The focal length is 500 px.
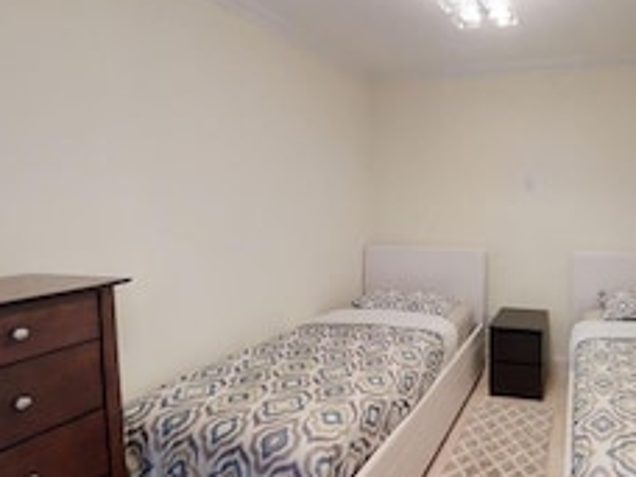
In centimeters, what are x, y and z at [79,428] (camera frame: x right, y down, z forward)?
(-54, 50, 172)

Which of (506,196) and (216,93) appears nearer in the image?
(216,93)

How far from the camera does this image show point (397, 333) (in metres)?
2.84

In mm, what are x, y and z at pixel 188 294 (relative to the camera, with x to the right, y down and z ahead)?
(-444, 235, 2582)

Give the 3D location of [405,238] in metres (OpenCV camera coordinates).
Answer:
(0.77, 0.00, 3.87)

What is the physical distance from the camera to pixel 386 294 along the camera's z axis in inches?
139

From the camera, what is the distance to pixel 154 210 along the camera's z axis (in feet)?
8.00

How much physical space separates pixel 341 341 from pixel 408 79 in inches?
81.9

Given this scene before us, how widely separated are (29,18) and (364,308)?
2201mm

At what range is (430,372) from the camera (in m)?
2.54

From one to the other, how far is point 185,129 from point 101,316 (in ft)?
3.46

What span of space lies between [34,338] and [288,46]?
207cm

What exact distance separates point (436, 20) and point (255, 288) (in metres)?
1.73

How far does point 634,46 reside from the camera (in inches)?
101

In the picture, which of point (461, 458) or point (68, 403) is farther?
point (461, 458)

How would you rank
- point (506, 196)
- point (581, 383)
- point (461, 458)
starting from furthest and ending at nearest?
point (506, 196) > point (461, 458) > point (581, 383)

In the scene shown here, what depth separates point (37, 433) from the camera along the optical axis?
1.62m

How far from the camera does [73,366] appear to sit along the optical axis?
5.55 feet

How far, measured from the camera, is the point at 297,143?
3.18 metres

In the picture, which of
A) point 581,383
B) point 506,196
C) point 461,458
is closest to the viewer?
point 581,383

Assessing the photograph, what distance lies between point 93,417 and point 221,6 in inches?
72.4

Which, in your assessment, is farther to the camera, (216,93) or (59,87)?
(216,93)

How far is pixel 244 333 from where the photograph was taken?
2.88 meters
